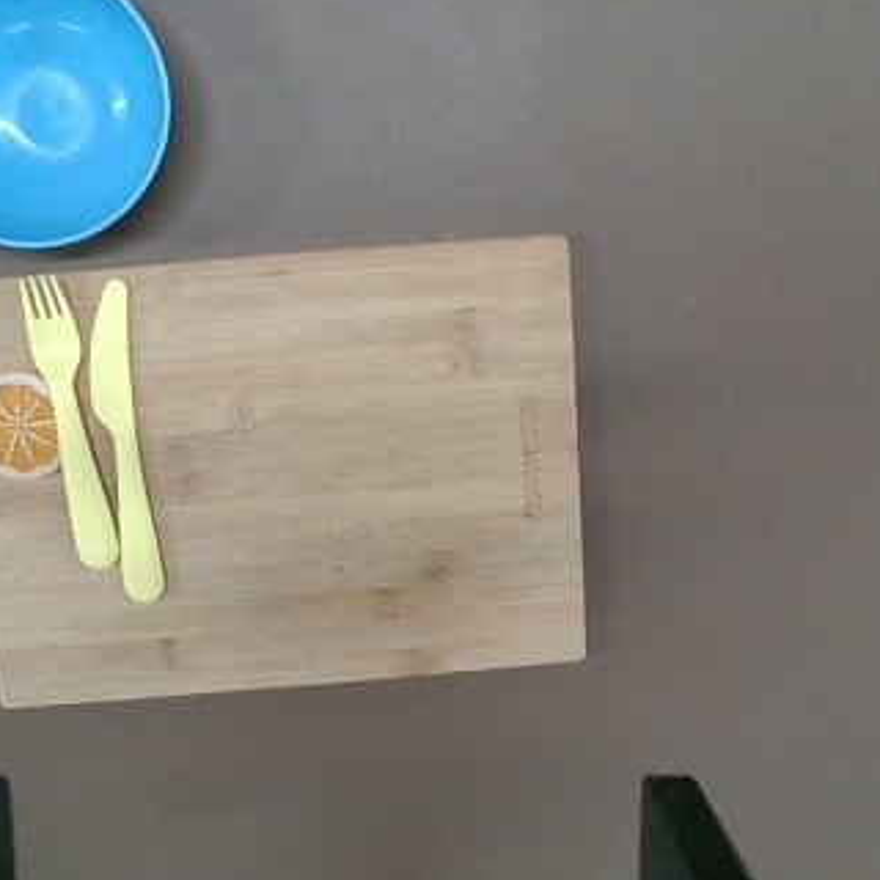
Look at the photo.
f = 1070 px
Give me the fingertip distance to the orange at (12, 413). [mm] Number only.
440

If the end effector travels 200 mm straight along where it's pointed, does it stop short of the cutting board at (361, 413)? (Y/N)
Y

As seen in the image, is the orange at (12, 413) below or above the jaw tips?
above

